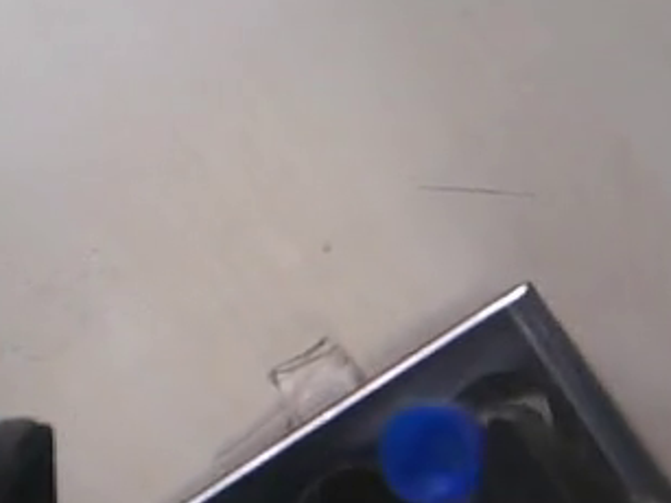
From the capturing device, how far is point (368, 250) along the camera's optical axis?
0.25 m

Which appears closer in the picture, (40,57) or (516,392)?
(516,392)

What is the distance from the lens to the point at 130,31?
26.3cm

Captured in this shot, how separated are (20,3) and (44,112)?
29mm

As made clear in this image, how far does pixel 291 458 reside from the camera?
167 millimetres

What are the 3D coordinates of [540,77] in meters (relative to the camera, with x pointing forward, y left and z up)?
(0.254, -0.048, 0.041)

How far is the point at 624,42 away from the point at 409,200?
6.1 centimetres

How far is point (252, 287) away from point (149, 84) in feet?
0.18

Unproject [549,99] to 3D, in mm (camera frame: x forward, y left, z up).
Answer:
(253, -50, 36)

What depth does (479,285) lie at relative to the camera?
251 mm

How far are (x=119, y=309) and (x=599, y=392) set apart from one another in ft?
0.43

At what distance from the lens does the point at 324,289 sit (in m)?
0.25

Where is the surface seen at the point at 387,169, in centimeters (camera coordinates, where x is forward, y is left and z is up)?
(25.5, -1.2, 1.9)

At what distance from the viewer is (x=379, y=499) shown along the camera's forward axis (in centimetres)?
16.6

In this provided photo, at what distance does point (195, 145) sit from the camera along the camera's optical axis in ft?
0.85

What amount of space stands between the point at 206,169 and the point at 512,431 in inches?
6.16

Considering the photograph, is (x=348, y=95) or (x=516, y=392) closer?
(x=516, y=392)

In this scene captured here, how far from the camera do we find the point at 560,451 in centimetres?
11.1

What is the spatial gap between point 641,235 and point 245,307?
9.2cm

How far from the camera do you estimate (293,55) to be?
259mm

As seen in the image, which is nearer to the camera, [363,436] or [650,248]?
[363,436]
